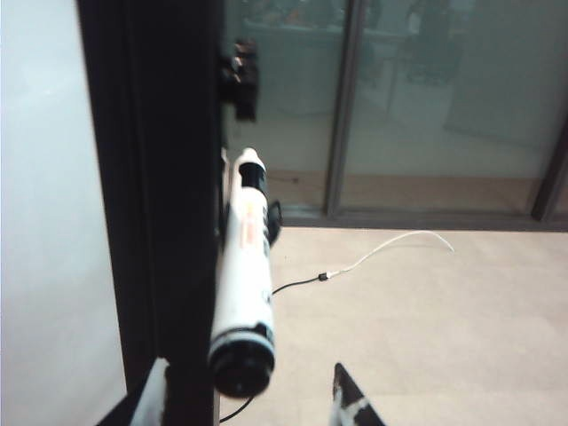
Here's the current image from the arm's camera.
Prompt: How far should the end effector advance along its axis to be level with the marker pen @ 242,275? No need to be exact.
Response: Approximately 2 cm.

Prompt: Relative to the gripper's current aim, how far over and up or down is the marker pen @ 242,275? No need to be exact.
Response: 0 cm to the left, then 1 cm up.

